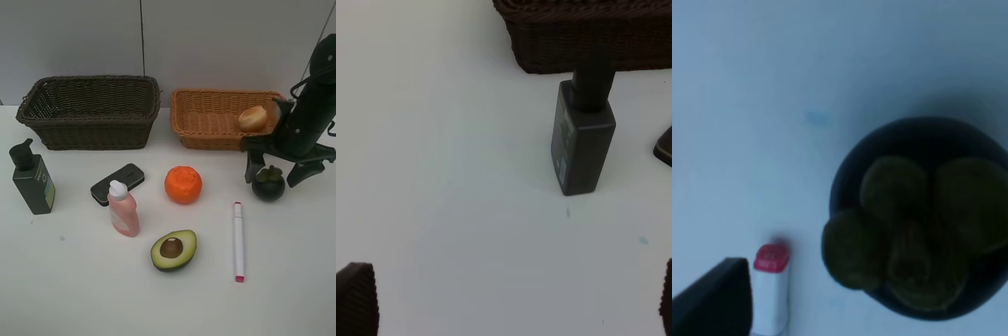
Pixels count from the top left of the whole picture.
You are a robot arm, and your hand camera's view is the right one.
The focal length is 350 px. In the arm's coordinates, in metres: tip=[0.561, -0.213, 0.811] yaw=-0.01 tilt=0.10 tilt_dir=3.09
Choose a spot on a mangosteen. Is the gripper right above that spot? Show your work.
Mangosteen: pixel (894, 187)
Spot straight below the gripper: (892, 274)
Gap right in the picture ≈ 0.001 m
Gap up in the picture ≈ 0.035 m
Picture right, in the arm's axes = (cos(yaw), sin(yaw)) = (cos(-0.01), sin(-0.01)) = (1.000, -0.010)
Picture up, in the arm's axes = (-sin(yaw), cos(yaw)) = (0.010, 1.000)
Move = gap right × picture right + gap up × picture up = 0.001 × (1.000, -0.010) + 0.035 × (0.010, 1.000) = (0.001, 0.035) m
Goal = tip + move = (0.561, -0.213) + (0.001, 0.035) = (0.562, -0.178) m
Length of the move = √(0.001² + 0.035²) = 0.035 m
Lined up (within 0.02 m)? 0.035 ≥ 0.02, so no
